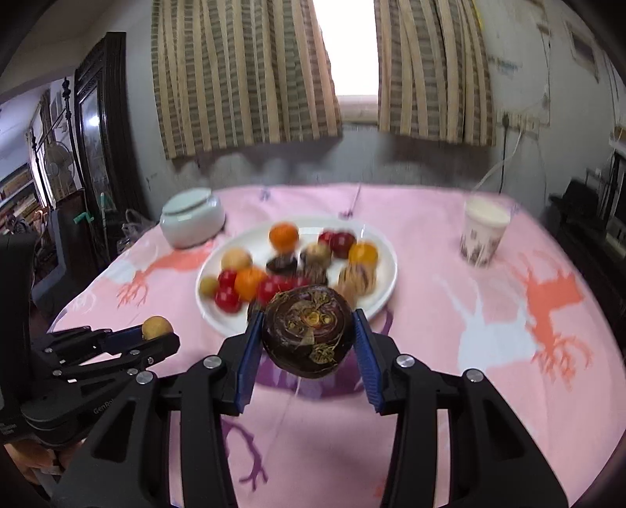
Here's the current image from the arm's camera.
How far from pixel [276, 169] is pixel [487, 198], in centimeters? 88.2
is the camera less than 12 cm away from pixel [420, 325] no
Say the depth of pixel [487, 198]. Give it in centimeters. 44.1
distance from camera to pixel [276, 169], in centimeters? 105.8
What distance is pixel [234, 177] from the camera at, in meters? 1.127
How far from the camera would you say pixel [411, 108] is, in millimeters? 685
